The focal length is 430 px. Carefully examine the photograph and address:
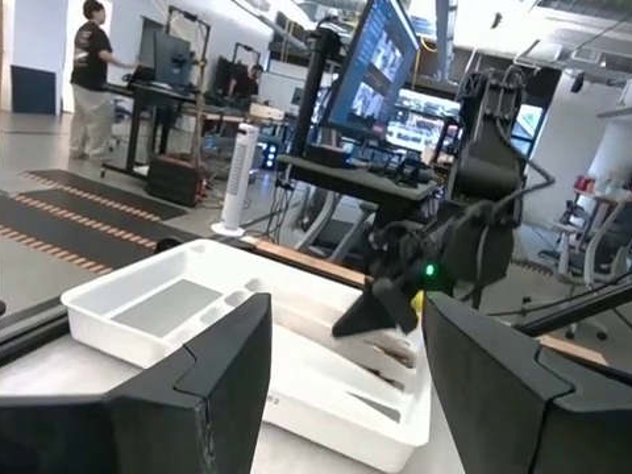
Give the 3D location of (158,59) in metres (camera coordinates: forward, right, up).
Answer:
(3.844, -1.422, 1.600)

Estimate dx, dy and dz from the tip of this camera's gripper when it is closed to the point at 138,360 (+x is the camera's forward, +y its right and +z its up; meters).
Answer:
(0.314, -0.187, -0.103)

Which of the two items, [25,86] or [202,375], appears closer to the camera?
[202,375]

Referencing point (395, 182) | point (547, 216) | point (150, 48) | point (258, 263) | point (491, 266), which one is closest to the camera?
point (491, 266)

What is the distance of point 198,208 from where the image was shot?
13.082ft

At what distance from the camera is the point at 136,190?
4.074m

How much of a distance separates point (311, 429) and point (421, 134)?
4.711 m

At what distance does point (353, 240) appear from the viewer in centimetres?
209.8

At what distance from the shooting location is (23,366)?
1.290 ft

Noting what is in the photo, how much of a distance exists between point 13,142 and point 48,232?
263.6 centimetres

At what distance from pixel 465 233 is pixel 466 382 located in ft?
1.102

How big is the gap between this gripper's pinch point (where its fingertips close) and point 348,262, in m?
1.971

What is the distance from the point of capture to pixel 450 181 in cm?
48.2

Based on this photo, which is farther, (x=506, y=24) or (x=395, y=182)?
(x=506, y=24)

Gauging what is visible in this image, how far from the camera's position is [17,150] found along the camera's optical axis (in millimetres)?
4338

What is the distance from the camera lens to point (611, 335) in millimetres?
3371

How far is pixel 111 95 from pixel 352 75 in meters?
3.764

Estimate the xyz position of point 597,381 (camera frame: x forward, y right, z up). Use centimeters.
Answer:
(6.4, 4.3, -2.2)

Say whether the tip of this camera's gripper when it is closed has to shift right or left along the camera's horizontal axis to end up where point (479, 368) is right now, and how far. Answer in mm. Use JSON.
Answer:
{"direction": "right", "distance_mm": 20}

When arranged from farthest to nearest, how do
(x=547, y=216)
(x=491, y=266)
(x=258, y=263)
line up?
(x=547, y=216) → (x=258, y=263) → (x=491, y=266)

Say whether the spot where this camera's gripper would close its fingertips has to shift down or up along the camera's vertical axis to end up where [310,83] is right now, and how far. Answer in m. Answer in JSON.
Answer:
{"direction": "up", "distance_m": 0.490}

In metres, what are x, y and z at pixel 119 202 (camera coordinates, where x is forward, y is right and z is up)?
(3.612, -1.674, 0.296)

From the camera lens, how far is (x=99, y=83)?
3.970m

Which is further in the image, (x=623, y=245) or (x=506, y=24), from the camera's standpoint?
(x=506, y=24)

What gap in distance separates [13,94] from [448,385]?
22.326 ft

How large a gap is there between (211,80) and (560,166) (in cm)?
448.0

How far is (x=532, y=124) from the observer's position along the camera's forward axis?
545.5cm
